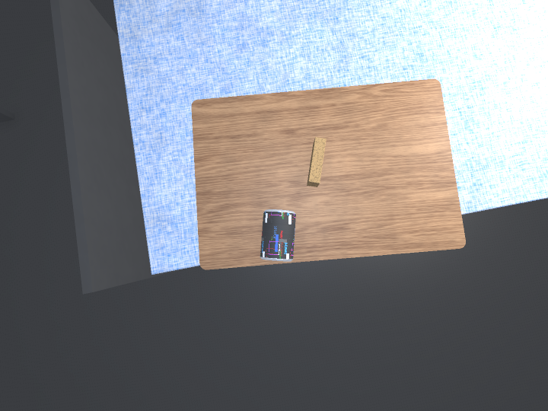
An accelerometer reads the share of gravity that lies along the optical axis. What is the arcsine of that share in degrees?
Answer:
83
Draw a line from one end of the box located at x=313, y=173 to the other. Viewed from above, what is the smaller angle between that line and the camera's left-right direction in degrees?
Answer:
81
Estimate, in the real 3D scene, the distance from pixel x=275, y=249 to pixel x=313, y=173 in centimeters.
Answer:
19.1
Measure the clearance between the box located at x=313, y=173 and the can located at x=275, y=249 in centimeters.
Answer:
7.6
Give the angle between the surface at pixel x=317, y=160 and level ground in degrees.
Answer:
1
